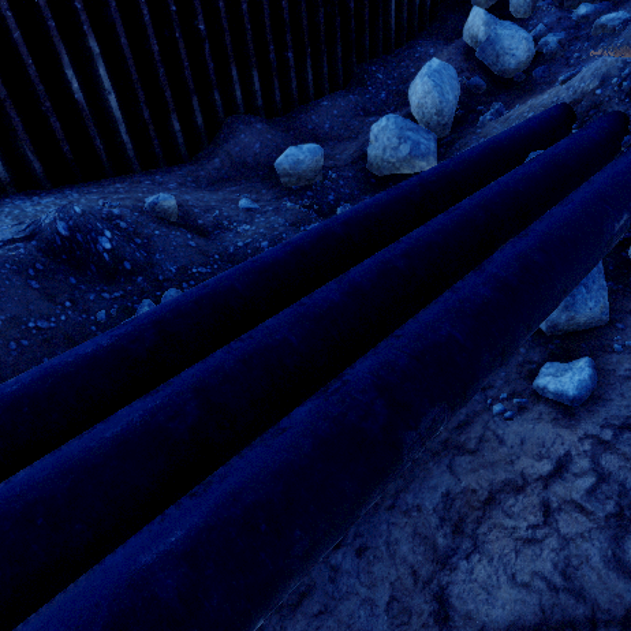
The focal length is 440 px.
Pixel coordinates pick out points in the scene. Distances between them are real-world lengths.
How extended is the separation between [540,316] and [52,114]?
7524 millimetres

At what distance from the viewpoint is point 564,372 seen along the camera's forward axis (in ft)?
12.9

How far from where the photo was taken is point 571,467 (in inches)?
130

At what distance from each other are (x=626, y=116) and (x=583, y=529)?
605 centimetres

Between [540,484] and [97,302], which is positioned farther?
[97,302]

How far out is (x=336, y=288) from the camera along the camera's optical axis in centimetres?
331

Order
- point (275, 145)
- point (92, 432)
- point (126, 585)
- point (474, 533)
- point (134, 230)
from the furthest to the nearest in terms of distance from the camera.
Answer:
point (275, 145), point (134, 230), point (474, 533), point (92, 432), point (126, 585)

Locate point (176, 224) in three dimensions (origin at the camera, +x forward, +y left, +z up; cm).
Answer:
(642, 199, 130)

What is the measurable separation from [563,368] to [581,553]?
165 cm

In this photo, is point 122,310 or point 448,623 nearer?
point 448,623

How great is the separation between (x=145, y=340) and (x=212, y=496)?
1.48 meters

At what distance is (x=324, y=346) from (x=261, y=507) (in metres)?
1.27

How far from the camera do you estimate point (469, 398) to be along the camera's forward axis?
2788 millimetres

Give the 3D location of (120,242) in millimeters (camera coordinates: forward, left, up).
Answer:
(5473, 2386, 887)

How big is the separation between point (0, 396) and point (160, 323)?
1048 mm

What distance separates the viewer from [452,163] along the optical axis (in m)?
5.34

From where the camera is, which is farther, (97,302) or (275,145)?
(275,145)

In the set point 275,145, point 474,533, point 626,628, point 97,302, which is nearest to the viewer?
point 626,628

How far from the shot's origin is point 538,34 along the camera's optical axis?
10.3 m

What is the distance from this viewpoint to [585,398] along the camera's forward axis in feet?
12.4

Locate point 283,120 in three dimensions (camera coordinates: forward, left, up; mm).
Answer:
(9683, 681, 4188)

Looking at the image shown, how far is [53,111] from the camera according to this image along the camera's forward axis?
700 centimetres

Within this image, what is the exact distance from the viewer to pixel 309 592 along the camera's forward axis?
10.8ft
